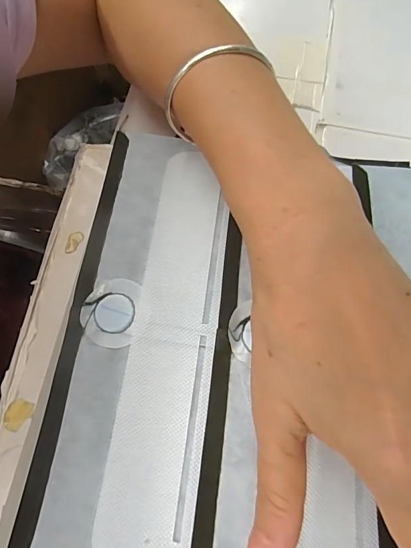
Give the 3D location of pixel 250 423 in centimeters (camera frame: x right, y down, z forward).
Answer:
(2.2, 7.2, 20.2)

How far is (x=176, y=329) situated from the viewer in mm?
215

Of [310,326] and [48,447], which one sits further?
[48,447]

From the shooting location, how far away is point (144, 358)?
0.695ft

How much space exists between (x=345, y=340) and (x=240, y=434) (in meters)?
0.086

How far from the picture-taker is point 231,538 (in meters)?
0.192

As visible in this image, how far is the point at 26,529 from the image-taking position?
196 mm

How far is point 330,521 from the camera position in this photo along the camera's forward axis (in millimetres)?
193

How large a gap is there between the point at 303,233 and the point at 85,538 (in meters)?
0.170

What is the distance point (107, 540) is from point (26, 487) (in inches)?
1.80

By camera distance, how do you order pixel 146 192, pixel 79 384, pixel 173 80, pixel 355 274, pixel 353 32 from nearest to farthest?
1. pixel 355 274
2. pixel 173 80
3. pixel 79 384
4. pixel 146 192
5. pixel 353 32

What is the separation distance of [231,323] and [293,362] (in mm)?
62

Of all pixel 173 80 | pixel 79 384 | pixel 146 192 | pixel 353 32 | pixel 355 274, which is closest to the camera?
pixel 355 274

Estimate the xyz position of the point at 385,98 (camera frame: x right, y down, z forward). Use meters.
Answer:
(0.139, -0.136, 0.274)

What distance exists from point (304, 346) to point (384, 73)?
0.247 m

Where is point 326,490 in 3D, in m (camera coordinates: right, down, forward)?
(0.058, 0.100, 0.196)

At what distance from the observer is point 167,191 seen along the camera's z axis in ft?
0.774

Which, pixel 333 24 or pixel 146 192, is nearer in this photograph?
pixel 146 192

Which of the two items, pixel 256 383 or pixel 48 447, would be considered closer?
pixel 256 383

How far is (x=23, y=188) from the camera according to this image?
12.76 inches

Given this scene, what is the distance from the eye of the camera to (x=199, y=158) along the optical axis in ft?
0.784

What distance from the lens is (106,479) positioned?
198mm

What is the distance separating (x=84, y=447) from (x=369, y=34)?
1.151ft
